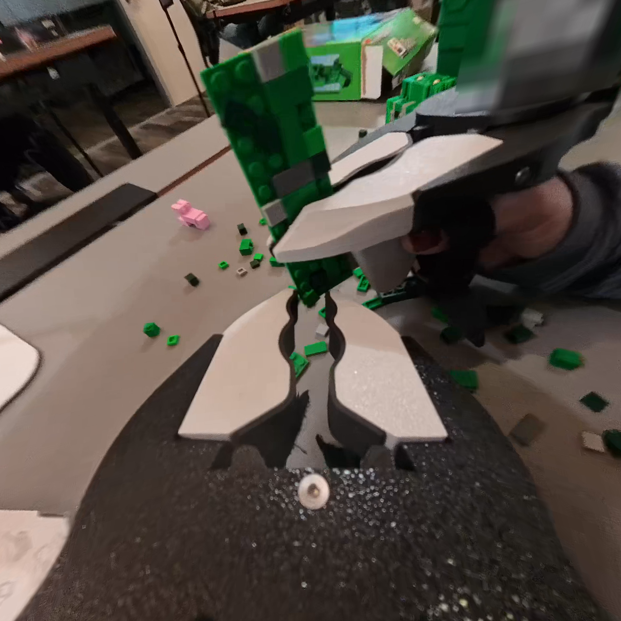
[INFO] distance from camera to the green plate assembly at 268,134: 3.4 inches
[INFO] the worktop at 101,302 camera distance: 10.3 inches
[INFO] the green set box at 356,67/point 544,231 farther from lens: the green set box at 356,67
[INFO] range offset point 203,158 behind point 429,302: 9.3 inches
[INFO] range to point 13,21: 85.0 inches
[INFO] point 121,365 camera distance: 8.3 inches
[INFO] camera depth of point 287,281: 9.2 inches
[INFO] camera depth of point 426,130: 5.0 inches
